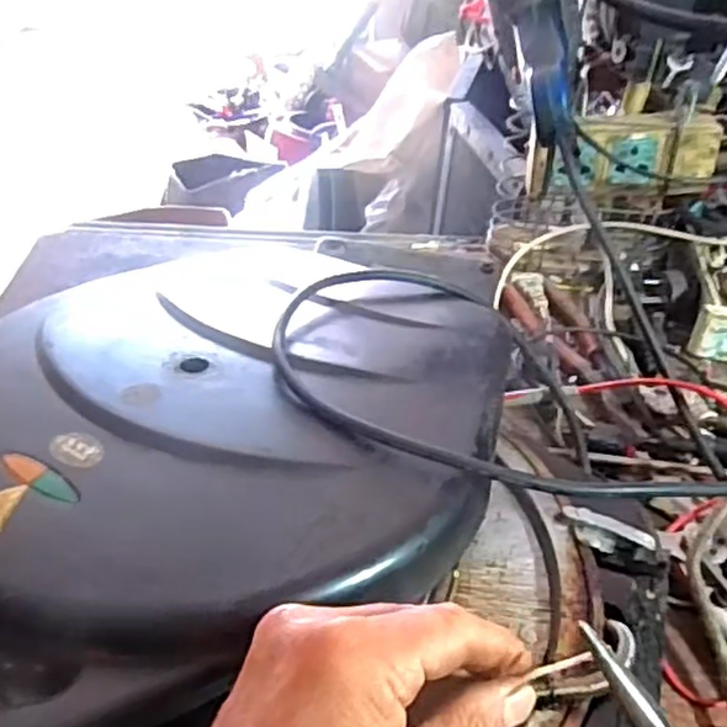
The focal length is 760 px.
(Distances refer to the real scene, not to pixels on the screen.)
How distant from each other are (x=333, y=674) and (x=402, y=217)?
1.687 metres

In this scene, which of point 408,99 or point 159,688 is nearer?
point 159,688

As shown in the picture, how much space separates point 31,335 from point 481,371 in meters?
0.260

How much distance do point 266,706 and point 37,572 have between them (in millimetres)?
124

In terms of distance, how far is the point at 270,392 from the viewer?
1.247 feet

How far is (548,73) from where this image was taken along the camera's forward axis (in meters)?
0.502

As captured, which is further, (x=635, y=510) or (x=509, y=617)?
(x=635, y=510)

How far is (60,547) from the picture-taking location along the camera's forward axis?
303mm

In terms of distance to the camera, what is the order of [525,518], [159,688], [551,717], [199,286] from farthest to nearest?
1. [199,286]
2. [525,518]
3. [551,717]
4. [159,688]

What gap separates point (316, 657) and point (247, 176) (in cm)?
227.1

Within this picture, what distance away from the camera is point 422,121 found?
180.2cm

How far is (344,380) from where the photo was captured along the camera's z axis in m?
0.395

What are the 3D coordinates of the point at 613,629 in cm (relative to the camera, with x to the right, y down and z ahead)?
(11.3, 12.1, 35.0)

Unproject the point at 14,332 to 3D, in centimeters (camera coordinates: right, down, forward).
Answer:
(-20.9, -1.9, 44.3)

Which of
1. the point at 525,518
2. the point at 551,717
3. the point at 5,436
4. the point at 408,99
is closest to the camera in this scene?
the point at 551,717

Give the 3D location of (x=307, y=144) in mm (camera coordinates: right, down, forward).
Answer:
(-191, -719, 2577)

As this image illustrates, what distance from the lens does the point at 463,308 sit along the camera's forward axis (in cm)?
49.2

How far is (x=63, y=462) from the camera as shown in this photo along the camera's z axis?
340 mm

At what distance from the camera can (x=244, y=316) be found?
0.441 meters

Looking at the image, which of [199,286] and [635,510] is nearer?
[635,510]

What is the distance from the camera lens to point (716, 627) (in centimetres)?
39.9

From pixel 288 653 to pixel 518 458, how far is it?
23.6cm

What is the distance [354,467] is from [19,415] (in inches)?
6.68
